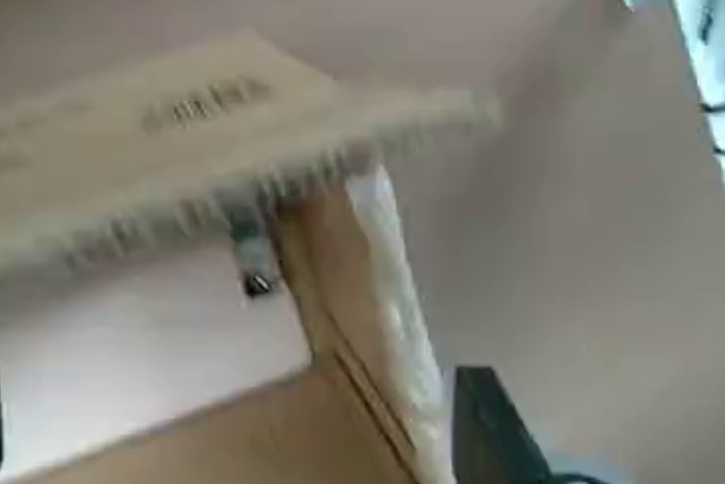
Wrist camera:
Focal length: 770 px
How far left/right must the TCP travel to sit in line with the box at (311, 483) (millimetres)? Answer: Right by 25 millimetres
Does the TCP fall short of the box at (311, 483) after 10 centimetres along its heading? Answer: Yes
